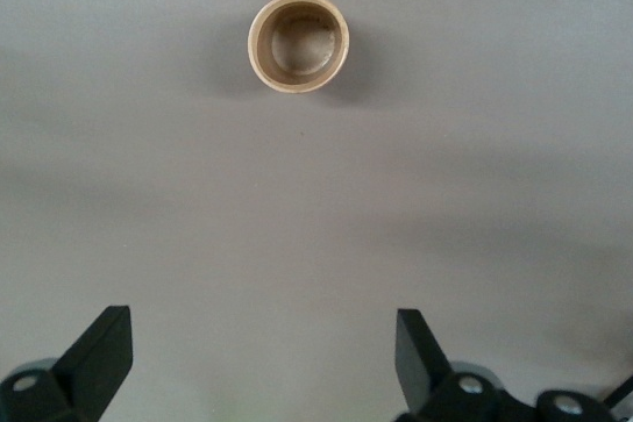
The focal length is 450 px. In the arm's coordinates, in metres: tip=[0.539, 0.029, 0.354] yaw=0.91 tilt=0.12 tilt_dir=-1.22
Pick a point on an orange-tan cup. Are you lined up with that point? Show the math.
Orange-tan cup: pixel (299, 44)
Going straight down, the gripper lands at: (306, 138)
Error right in the image: about -0.007 m
Error up in the image: about 0.103 m
Image right, in the arm's axes = (cos(yaw), sin(yaw)) = (cos(0.91), sin(0.91)) = (0.614, 0.790)
Image up, in the arm's axes = (-sin(yaw), cos(yaw)) = (-0.790, 0.614)
Move = error right * image right + error up * image up = -0.007 * (0.614, 0.790) + 0.103 * (-0.790, 0.614) = (-0.086, 0.058) m
Target = tip + move = (0.539, 0.029) + (-0.086, 0.058) = (0.453, 0.087) m
Distance to move = sqrt((-0.086)^2 + 0.058^2) = 0.104 m
Lined up (within 0.02 m)? 0.104 >= 0.02, so no
